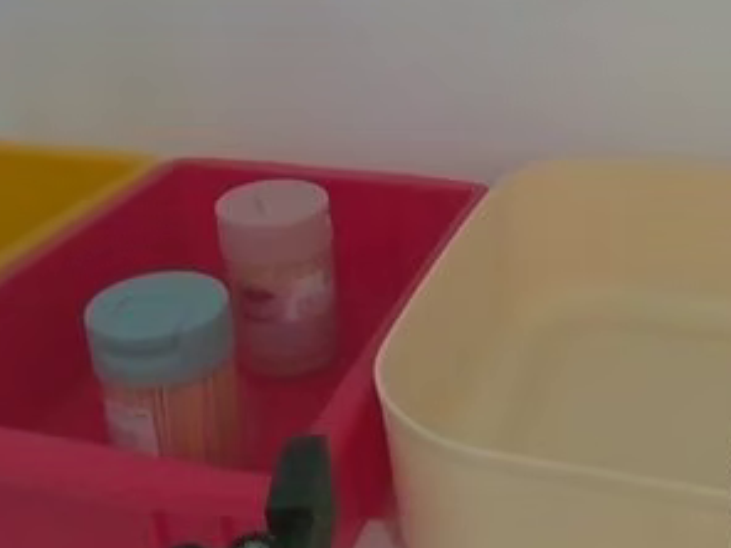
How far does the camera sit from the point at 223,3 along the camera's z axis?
0.562m

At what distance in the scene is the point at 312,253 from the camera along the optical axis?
42.0 cm

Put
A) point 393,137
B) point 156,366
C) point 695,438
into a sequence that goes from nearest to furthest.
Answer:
point 156,366 → point 695,438 → point 393,137

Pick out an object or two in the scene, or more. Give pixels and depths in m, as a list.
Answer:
- cream tray (537, 507): 0.292 m

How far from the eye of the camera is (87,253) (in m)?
0.453

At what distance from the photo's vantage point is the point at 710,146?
0.491m

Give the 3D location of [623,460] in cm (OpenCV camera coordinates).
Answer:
(10.8, 7.8, 39.9)

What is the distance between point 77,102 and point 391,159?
8.19 inches

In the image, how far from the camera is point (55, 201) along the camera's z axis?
55.6cm

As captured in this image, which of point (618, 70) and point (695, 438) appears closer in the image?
point (695, 438)

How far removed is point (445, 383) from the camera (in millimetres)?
404

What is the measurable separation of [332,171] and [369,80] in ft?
0.246

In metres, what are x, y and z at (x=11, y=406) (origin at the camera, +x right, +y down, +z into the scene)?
(-0.142, 0.053, 0.417)

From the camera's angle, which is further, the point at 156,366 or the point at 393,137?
the point at 393,137

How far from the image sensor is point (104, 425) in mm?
429

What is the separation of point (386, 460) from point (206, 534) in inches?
3.37

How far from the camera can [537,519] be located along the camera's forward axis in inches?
11.61

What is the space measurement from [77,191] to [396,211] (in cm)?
18.0
